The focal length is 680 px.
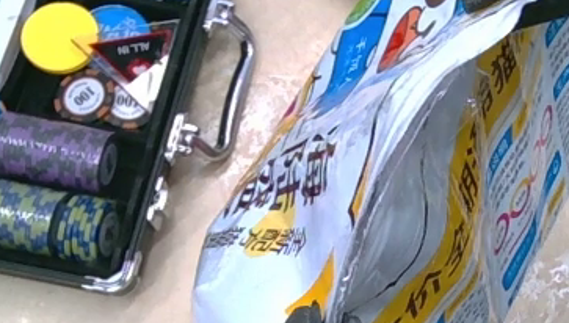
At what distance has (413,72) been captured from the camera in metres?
0.16

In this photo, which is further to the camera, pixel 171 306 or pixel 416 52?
pixel 171 306

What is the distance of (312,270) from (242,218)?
4.4 cm

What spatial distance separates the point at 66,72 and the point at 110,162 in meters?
0.08

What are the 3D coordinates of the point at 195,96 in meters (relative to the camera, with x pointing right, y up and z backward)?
(-0.060, 0.044, -0.482)

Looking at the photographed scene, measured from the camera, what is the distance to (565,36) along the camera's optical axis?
8.69 inches

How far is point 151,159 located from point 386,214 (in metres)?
0.29

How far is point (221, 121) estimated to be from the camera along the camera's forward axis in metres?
0.47

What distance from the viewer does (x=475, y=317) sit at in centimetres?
23.3

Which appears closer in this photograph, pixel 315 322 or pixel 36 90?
pixel 315 322

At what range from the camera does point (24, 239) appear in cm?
40.1

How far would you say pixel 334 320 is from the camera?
0.450 feet

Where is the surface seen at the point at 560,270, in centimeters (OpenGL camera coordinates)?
(18.6, -7.3, -43.2)

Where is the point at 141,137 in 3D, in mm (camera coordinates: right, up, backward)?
(-88, 14, -443)

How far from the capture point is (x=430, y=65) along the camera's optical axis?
15.9 centimetres

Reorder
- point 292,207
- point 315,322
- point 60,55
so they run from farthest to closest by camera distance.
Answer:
point 60,55
point 292,207
point 315,322

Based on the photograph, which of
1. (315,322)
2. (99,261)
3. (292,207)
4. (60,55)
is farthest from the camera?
(60,55)

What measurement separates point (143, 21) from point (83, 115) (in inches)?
3.11

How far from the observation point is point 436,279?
18.5 centimetres

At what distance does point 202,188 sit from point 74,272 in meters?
0.10

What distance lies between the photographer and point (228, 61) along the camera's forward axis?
493mm

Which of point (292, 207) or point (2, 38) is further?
point (2, 38)

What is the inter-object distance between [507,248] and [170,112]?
0.25 m
